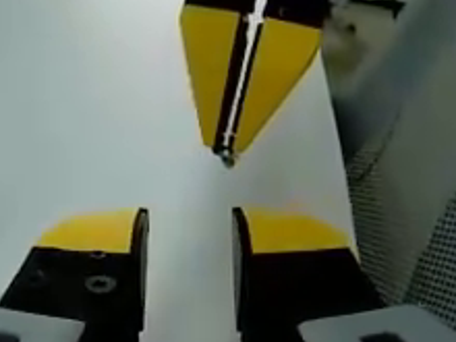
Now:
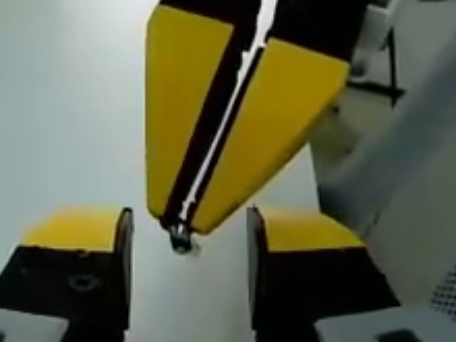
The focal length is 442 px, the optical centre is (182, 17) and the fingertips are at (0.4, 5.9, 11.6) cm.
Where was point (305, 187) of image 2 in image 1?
[321, 104]
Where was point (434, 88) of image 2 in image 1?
[430, 1]
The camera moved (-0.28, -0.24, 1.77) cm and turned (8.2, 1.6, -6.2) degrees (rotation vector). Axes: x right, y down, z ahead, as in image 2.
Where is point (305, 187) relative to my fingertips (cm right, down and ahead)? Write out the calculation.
In image 1: (321, 104)
Lens distortion: too large to triangulate
Depth ≈ 29.2 cm
Right of the camera ≈ 8.8 cm
Down from the camera ≈ 12.2 cm
Offset = (right, down, depth) - fingertips = (8.8, 12.2, 29.2) - (0.4, 5.9, 11.6) = (8.4, 6.3, 17.6) cm
Between the fingers? no
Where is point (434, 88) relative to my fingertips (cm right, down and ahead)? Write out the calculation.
In image 1: (430, 1)
Lens distortion: too large to triangulate
Depth ≈ 25.4 cm
Right of the camera ≈ 16.5 cm
Down from the camera ≈ 4.6 cm
Offset = (right, down, depth) - fingertips = (16.5, 4.6, 25.4) - (0.4, 5.9, 11.6) = (16.1, -1.3, 13.8) cm
Between the fingers? no
